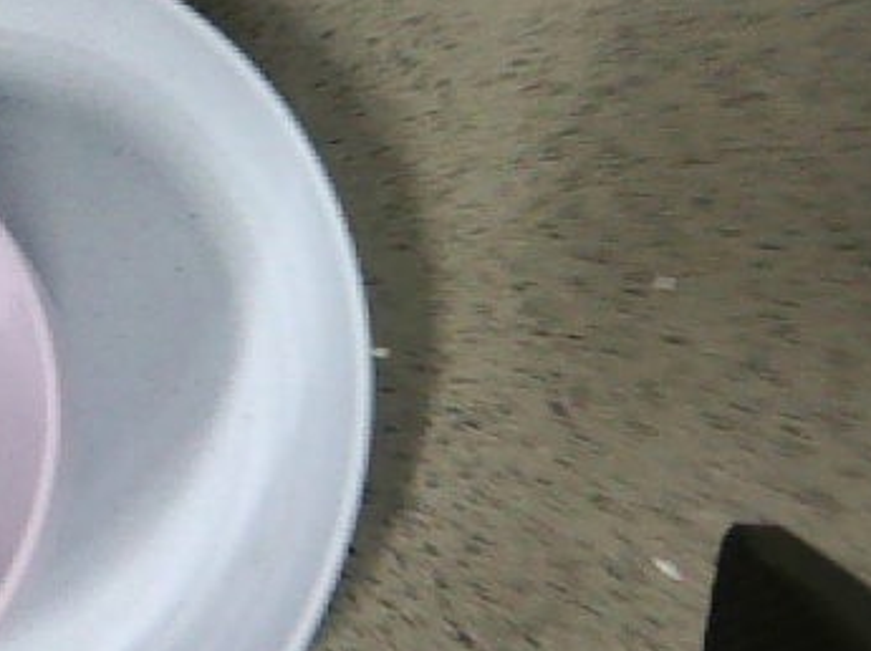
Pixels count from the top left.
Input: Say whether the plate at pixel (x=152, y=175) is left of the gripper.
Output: Yep
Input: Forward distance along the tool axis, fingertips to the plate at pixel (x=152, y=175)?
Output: About 192 mm
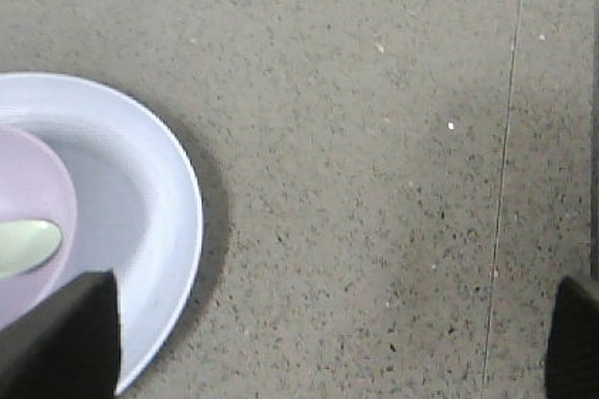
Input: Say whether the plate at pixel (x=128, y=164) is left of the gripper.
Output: Yep
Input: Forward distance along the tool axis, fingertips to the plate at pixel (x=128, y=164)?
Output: About 288 mm
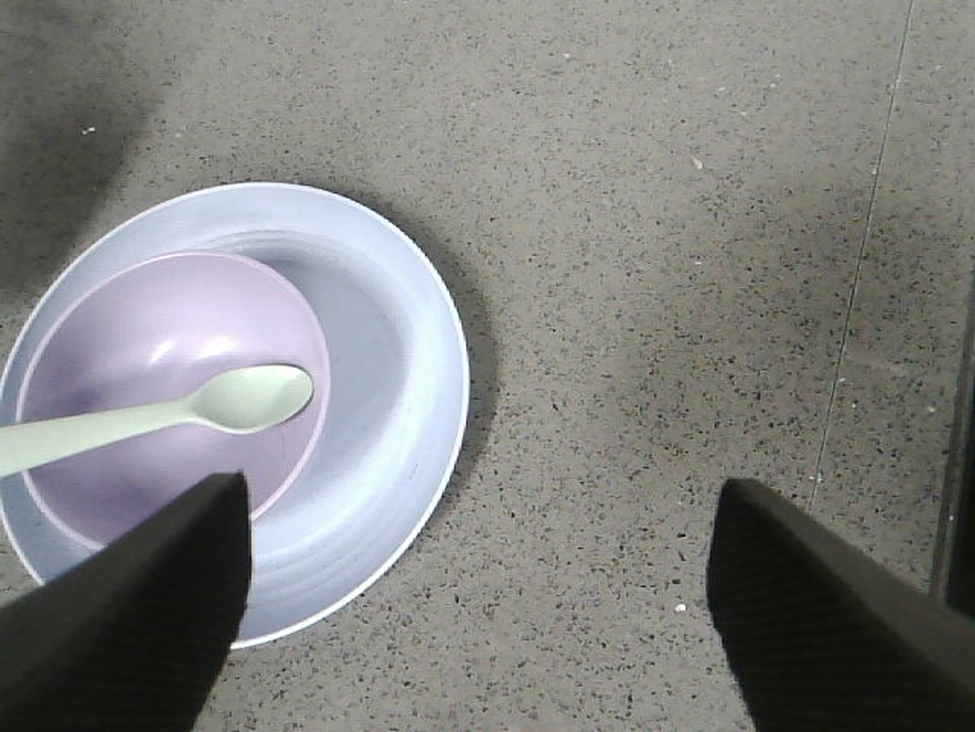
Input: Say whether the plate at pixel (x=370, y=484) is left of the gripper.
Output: Yep
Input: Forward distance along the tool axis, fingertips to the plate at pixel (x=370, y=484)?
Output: About 204 mm
